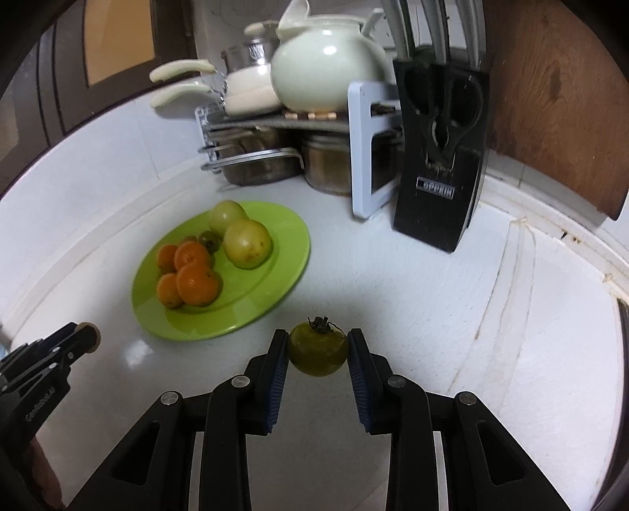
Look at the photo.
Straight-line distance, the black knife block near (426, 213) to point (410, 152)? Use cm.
about 6.8 cm
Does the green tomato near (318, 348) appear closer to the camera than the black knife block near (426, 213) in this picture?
yes
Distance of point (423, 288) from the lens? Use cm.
about 21.8 cm
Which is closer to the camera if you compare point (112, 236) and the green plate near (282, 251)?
the green plate near (282, 251)
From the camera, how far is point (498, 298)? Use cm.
about 19.6 cm
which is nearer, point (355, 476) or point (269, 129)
point (355, 476)
